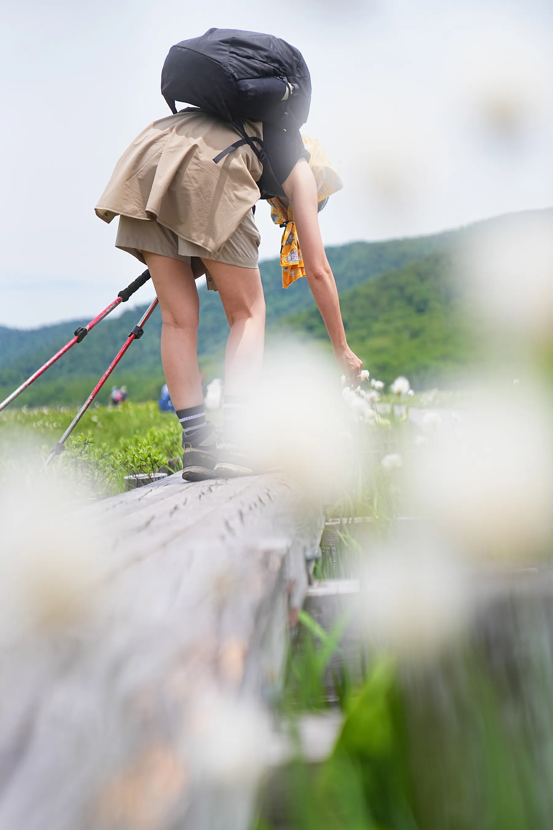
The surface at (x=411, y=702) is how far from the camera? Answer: Depth: 111.3 centimeters.
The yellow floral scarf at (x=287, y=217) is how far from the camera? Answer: Depth: 260.8 centimeters.
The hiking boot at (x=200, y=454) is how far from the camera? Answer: Depth: 240.9 centimeters.
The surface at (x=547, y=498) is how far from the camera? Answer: Depth: 138.8 centimeters.
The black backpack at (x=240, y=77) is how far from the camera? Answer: Depth: 223.8 centimeters.
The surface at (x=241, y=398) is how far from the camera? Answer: Depth: 233.4 centimeters.
